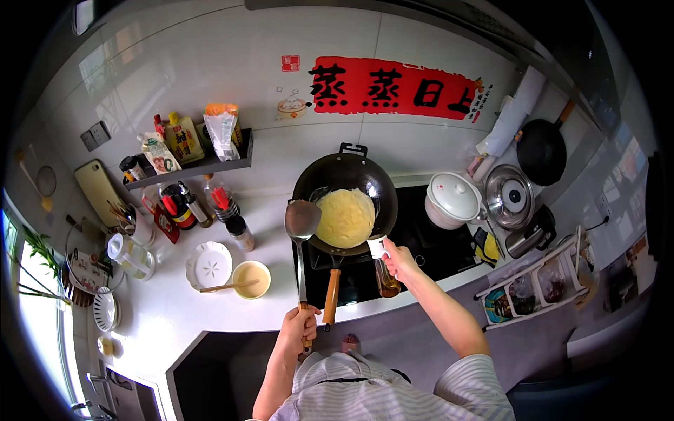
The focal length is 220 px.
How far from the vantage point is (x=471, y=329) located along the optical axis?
0.312m

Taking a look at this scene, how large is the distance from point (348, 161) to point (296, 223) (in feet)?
1.079

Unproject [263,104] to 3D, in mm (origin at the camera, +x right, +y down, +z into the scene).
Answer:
(-233, -346, 643)

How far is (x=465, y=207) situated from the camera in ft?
2.248

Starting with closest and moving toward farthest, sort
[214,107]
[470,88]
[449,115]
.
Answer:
1. [214,107]
2. [470,88]
3. [449,115]

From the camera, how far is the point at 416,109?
2.219 ft

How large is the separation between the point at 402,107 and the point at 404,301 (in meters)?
0.661

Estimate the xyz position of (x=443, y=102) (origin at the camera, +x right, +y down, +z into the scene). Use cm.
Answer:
(40.6, -38.6, 64.9)

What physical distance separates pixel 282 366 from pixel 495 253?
3.076 feet

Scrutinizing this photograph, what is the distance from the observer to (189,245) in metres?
0.711

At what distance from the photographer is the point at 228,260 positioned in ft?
2.295

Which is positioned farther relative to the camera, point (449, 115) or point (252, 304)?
point (449, 115)

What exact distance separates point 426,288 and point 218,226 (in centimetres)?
75.4

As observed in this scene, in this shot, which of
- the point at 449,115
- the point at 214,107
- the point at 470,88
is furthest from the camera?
the point at 449,115

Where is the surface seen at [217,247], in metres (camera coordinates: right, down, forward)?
(-0.422, 0.148, 0.707)

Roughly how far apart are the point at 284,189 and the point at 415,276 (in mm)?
617

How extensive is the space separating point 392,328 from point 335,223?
1.032m

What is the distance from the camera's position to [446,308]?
0.359 m

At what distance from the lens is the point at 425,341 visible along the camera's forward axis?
1212 mm

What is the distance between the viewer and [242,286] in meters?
0.621

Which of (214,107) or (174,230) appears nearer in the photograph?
(214,107)

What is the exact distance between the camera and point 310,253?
734 mm

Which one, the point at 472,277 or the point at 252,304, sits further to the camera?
the point at 472,277
